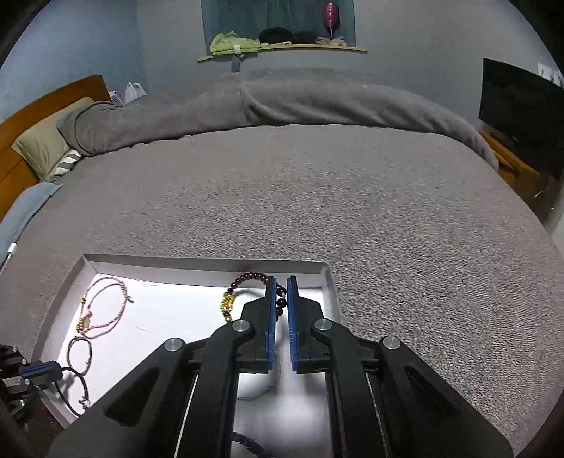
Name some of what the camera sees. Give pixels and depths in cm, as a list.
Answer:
- white shallow tray [208,270]: 17.4 cm
- gold charm [227,302]: 16.9 cm
- folded duvet [282,102]: 51.0 cm

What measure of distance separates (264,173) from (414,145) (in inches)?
13.62

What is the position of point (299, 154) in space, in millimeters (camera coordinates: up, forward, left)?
(141, 380, -37)

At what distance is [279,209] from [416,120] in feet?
1.638

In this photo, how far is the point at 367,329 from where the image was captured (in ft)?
0.466

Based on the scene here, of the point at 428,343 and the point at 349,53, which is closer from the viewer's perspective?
the point at 428,343

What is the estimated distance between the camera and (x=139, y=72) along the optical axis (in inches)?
55.76

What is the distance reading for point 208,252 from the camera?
0.224m

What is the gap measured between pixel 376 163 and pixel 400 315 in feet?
0.895

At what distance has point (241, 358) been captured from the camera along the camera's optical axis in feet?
0.218

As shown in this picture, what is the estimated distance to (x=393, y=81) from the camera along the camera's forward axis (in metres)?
1.528

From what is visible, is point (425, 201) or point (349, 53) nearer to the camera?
point (425, 201)

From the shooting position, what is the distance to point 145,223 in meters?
0.279

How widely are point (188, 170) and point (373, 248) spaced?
359 millimetres

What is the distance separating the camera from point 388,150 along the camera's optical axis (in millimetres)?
374

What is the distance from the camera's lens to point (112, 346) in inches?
5.45

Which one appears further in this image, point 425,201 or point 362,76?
point 362,76

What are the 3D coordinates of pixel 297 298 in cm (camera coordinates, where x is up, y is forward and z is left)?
(-3.2, 9.9, -0.8)
